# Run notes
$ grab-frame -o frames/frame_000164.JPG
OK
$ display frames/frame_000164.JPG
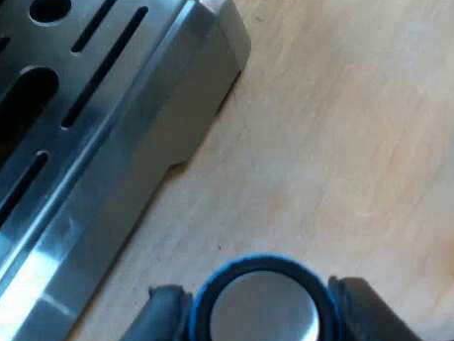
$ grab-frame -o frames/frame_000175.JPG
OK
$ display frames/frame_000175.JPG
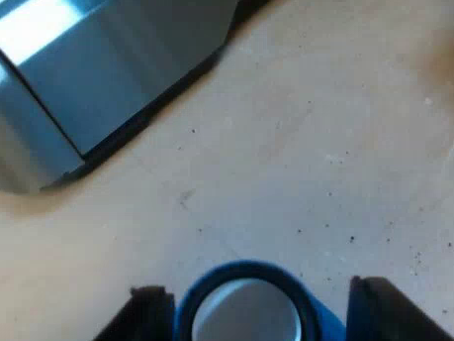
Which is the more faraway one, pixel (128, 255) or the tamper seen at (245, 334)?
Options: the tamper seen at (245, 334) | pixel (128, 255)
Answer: pixel (128, 255)
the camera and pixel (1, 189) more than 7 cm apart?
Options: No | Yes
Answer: Yes
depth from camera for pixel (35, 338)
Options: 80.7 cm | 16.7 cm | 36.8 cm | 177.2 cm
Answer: 16.7 cm
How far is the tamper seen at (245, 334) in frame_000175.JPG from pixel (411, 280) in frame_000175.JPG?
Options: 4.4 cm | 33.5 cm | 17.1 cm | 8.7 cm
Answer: 8.7 cm
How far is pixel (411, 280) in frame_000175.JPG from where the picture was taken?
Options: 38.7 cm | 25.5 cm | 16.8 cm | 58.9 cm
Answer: 16.8 cm
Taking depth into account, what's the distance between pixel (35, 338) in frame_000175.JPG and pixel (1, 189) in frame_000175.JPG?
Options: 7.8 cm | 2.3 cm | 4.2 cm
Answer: 4.2 cm
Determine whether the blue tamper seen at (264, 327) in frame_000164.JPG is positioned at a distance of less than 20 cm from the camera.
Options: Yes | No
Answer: Yes
